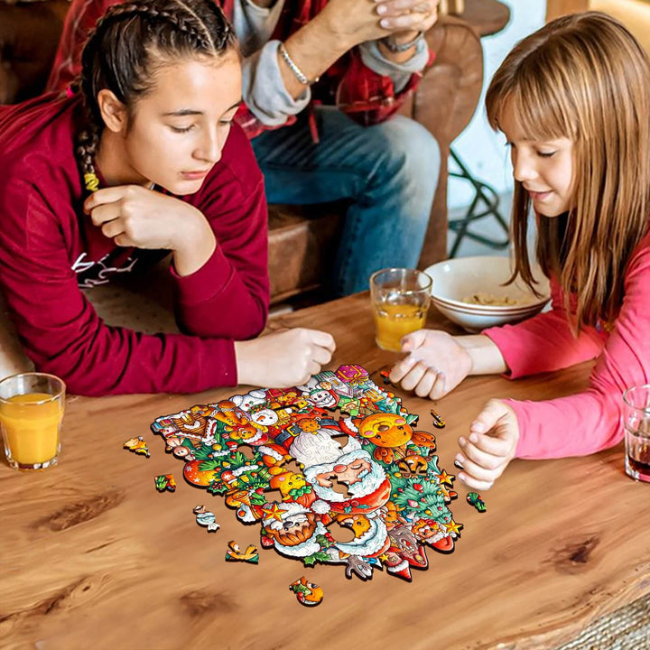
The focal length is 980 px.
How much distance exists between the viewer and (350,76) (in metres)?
2.10

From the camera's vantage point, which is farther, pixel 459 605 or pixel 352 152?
pixel 352 152

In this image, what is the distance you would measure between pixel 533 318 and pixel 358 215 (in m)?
0.72

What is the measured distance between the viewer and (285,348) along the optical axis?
1.47 m

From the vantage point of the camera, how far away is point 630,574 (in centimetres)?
106

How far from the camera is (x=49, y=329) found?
1.42 meters

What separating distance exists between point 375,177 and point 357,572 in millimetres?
1270

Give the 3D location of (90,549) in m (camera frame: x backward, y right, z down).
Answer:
(-1.11, -0.26, 0.25)

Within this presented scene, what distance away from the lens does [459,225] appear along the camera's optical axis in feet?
10.9

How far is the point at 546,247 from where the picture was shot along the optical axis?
1.56 metres

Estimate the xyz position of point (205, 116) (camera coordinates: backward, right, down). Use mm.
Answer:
(-1358, -166, -289)

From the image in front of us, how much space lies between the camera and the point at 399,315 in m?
1.56

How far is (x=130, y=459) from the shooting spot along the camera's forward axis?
1.27 metres

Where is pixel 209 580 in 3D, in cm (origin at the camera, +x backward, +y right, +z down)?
(-106, -12, 27)

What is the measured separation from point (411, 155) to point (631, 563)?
128 centimetres

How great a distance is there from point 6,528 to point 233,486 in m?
0.27

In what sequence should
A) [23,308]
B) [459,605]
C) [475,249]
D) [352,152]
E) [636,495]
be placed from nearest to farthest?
[459,605] → [636,495] → [23,308] → [352,152] → [475,249]

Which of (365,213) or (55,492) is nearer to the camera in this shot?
(55,492)

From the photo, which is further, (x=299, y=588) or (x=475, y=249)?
(x=475, y=249)

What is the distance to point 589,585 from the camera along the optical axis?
3.44 ft

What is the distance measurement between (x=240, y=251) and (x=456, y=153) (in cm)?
197

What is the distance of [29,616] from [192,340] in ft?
1.86

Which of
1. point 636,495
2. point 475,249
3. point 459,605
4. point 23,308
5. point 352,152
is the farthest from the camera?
point 475,249
